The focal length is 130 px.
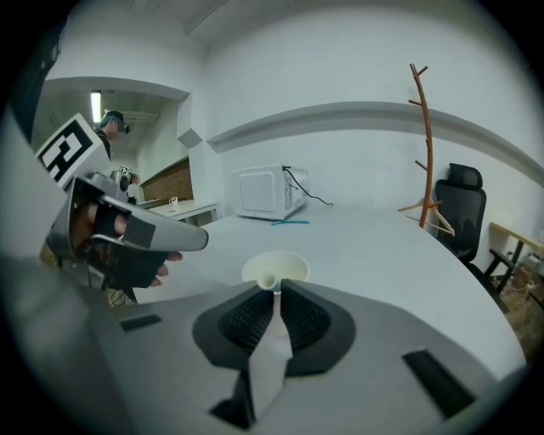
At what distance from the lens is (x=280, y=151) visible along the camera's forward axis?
1075 millimetres

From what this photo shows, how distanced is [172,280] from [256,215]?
0.444 metres

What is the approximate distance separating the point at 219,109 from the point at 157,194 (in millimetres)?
3282

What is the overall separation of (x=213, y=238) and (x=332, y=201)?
0.891m

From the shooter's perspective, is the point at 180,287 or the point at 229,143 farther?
the point at 229,143

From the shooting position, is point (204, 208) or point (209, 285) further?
point (204, 208)

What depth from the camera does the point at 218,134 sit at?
1.178m

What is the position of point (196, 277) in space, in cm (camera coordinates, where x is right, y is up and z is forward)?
(-18.0, -14.0, 25.5)

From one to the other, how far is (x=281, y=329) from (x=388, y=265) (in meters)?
0.288

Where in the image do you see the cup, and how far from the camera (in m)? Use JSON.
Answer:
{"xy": [275, 266], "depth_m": 0.179}

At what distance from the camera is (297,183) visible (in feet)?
1.795

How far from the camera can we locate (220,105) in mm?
1066

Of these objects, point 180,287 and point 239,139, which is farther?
point 239,139

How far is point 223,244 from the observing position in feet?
1.340

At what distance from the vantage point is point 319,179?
38.85 inches

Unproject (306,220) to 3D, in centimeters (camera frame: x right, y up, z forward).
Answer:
(15.0, -1.7, 59.5)

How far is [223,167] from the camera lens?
1445mm

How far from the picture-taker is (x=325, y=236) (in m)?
0.423
